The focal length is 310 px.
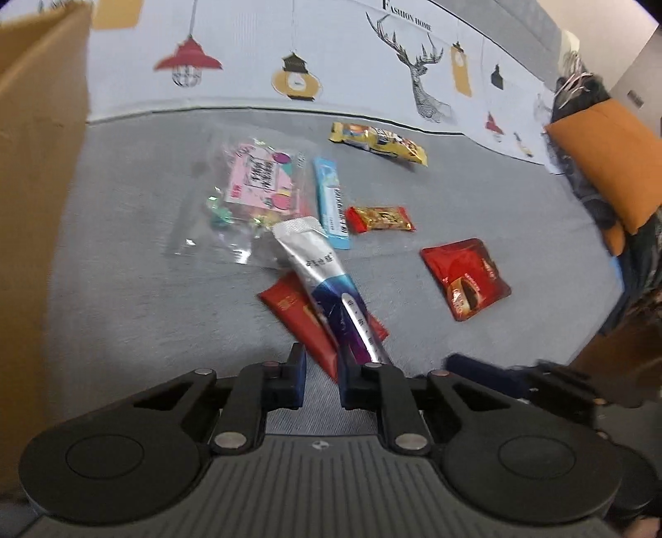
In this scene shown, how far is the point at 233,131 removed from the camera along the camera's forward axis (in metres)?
0.27

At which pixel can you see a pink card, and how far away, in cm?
(256,186), 21.8 cm

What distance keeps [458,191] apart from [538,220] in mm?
216

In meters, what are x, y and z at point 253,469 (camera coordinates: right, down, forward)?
(-0.014, 0.037, 0.050)

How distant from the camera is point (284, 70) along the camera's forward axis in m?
0.32

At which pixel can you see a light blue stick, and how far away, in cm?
(332, 203), 25.9 cm

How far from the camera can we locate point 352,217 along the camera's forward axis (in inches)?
10.03

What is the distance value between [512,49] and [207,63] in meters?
0.77

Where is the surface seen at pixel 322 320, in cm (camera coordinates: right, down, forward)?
(-0.1, 2.8, 19.0)

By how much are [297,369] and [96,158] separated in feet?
0.81

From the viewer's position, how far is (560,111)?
690mm

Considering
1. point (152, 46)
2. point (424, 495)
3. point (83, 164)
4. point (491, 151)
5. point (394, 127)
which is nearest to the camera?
point (424, 495)

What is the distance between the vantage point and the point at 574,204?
636 millimetres

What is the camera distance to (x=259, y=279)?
0.20 metres

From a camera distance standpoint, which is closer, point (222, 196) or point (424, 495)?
point (424, 495)

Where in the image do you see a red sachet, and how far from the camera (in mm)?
[308, 318], 191 mm

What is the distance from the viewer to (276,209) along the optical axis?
21.5 cm

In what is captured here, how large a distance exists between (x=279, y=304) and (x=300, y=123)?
22.4 cm

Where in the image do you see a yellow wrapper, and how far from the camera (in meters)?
(377,142), 0.328 meters

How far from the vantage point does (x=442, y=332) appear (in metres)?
0.24

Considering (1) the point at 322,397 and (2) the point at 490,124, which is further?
(2) the point at 490,124
